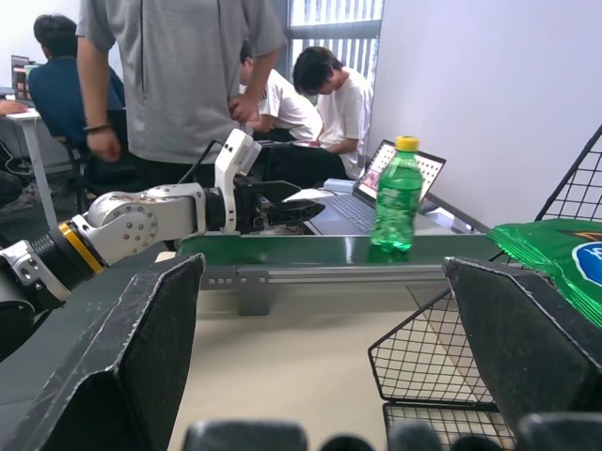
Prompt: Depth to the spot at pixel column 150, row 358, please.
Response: 65 mm.

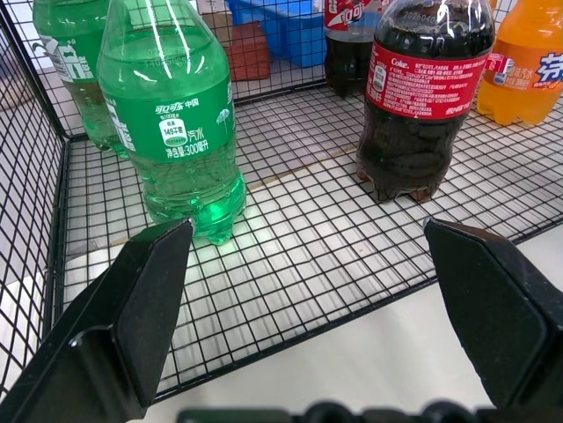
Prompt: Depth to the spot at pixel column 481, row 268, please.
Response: 75 mm.

